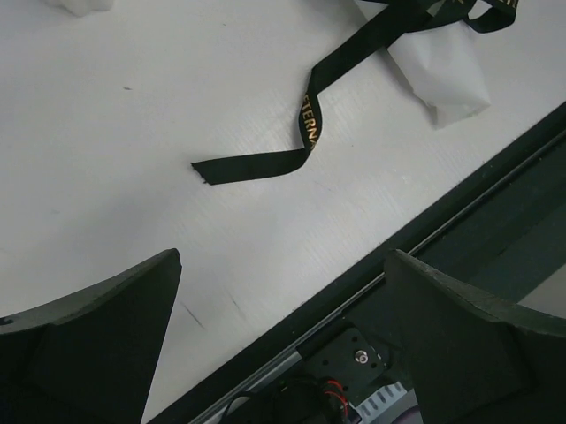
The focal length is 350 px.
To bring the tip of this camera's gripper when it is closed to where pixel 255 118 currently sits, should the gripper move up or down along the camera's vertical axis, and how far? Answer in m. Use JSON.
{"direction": "up", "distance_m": 0.111}

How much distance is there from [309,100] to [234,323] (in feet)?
0.759

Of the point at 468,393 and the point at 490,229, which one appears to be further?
the point at 490,229

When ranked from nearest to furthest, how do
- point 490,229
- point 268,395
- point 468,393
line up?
1. point 468,393
2. point 268,395
3. point 490,229

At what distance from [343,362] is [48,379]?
0.353 metres

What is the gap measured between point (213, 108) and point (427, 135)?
222mm

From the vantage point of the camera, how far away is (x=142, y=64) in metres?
0.308

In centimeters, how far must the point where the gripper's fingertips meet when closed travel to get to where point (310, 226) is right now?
20.6

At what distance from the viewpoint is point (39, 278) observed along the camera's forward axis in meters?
0.313

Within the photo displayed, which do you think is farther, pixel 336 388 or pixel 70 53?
pixel 336 388

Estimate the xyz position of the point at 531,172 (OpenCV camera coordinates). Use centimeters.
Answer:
(28.3, -5.2, 39.4)

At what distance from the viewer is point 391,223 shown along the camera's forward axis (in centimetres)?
37.0

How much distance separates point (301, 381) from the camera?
36.9cm

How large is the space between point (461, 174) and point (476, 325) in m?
0.344

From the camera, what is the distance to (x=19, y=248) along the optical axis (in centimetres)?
30.7

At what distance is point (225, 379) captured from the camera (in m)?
0.360

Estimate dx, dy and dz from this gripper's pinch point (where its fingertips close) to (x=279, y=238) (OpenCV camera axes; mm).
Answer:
(-5, 4, 199)

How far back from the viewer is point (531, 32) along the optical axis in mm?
377

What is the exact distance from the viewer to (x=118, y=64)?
0.999ft

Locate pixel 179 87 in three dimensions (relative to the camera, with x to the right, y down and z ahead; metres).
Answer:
(-0.097, -0.120, 0.316)

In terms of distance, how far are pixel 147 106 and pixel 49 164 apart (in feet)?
0.327

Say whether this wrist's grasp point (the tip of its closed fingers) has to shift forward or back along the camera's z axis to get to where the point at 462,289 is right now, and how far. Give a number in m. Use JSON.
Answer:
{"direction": "back", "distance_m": 0.052}

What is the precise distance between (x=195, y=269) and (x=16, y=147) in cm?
18.9

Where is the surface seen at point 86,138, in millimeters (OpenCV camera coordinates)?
(-178, -71, 307)

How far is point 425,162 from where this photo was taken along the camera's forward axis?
36.9cm

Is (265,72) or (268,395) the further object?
(268,395)

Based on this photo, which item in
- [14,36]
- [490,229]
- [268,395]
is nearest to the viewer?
[14,36]
